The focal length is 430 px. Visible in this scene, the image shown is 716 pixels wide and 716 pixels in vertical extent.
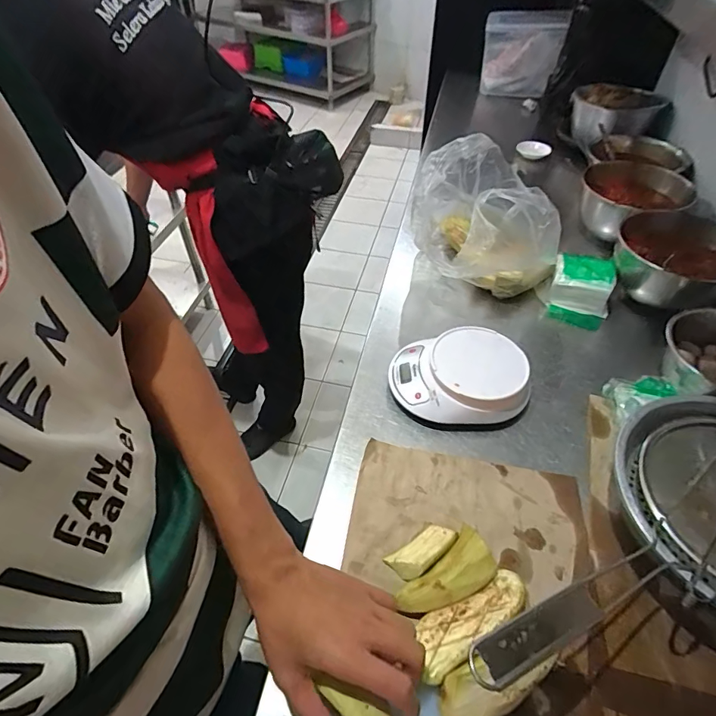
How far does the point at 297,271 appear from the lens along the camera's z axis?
0.953m

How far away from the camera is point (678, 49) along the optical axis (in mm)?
1067

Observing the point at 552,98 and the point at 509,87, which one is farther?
the point at 509,87

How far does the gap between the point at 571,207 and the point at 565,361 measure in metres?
0.616

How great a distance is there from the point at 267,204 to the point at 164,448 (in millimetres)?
645

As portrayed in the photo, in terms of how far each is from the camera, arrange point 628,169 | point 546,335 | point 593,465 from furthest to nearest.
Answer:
point 628,169, point 546,335, point 593,465

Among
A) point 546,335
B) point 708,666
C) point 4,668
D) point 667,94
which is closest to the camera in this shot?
point 4,668

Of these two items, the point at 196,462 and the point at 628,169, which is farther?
the point at 628,169

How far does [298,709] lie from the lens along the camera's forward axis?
343 mm

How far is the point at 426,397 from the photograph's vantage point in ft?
1.973

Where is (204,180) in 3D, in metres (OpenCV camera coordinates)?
(-0.297, -0.344, 0.834)

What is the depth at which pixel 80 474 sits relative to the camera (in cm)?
23.5

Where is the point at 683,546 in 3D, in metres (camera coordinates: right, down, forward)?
(0.334, 0.193, 0.441)

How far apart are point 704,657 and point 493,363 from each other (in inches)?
14.77

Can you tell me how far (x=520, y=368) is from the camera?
0.600 meters

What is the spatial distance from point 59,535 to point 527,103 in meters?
1.866

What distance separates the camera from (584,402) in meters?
0.648

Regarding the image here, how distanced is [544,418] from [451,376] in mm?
156

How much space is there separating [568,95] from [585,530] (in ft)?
4.316

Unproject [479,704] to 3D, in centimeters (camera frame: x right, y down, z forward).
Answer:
(10.7, 30.4, 37.8)

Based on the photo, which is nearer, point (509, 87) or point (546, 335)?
point (546, 335)

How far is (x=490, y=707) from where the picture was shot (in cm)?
38.2

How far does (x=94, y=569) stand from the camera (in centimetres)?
24.3
